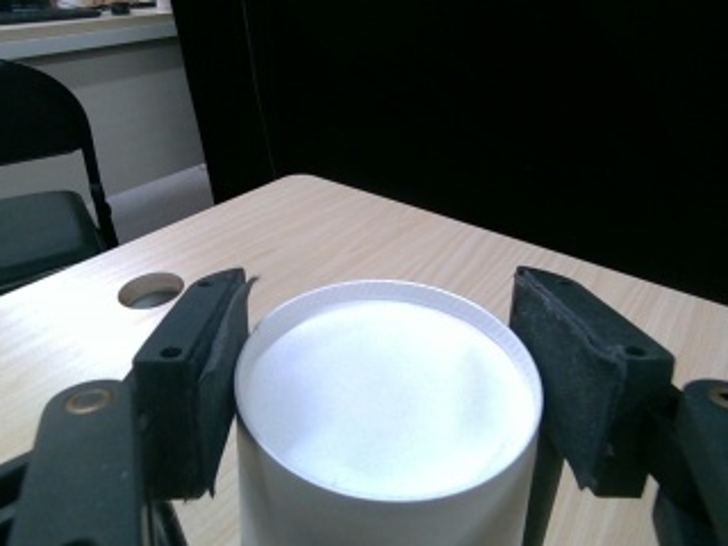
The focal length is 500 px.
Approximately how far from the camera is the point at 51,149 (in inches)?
31.09

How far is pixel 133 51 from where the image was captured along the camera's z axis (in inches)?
53.99

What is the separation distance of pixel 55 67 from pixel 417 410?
1.514 metres

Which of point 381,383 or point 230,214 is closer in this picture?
point 381,383

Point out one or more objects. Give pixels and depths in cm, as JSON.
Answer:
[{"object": "top cup", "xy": [387, 399], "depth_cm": 8.5}]

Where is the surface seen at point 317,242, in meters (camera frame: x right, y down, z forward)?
(-0.042, -0.027, 0.440)

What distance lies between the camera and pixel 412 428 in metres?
0.081

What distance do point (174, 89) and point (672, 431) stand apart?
5.522 feet

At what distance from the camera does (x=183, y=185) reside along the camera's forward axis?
5.307ft

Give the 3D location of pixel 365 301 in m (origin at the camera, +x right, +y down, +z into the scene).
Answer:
(0.000, 0.006, 0.110)

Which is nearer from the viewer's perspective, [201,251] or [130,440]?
[130,440]

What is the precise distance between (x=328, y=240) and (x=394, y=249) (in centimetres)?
6.0

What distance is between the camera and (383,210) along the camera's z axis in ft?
1.617

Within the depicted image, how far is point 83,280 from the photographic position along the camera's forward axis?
1.263 feet

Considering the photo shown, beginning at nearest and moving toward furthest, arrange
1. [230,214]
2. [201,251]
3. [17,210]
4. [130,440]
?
[130,440], [201,251], [230,214], [17,210]

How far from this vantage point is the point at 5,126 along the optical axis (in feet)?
2.358

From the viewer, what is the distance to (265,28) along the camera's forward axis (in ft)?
4.301

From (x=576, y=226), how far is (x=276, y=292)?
2.823ft
